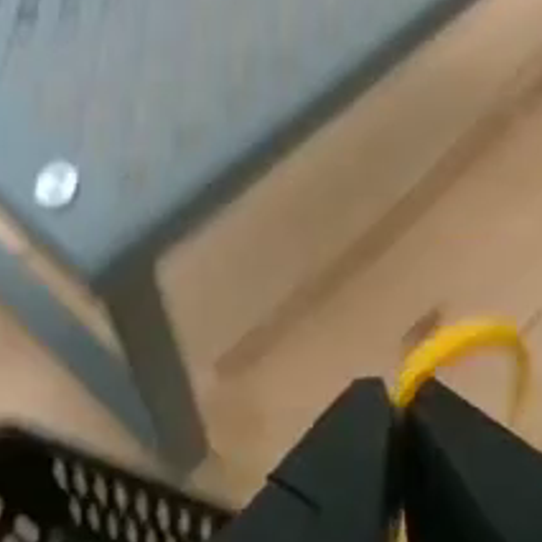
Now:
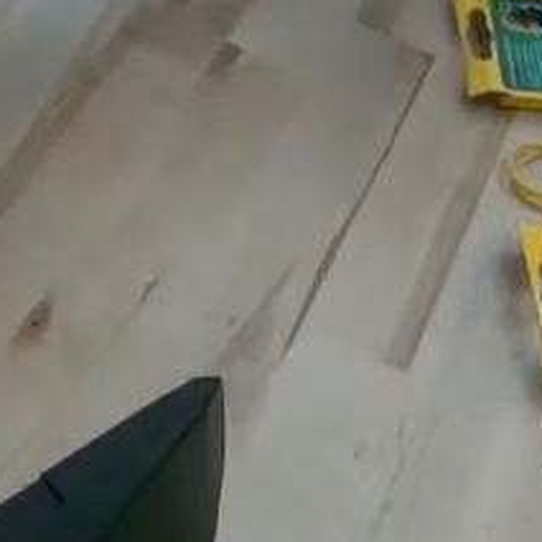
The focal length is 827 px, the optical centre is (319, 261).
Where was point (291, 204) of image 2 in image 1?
out of view
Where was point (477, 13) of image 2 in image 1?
out of view
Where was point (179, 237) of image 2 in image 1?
out of view
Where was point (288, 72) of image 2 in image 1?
out of view
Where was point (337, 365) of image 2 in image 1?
out of view
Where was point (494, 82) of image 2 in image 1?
out of view
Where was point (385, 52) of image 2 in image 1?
out of view
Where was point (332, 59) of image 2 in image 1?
out of view
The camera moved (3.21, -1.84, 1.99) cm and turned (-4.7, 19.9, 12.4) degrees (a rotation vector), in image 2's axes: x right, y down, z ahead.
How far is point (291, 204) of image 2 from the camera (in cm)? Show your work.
Match in image 1: out of view, so can't triangulate
Estimated depth ≈ 33.0 cm
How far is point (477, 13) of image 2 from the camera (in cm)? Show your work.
Match in image 1: out of view, so can't triangulate
Estimated depth ≈ 38.8 cm
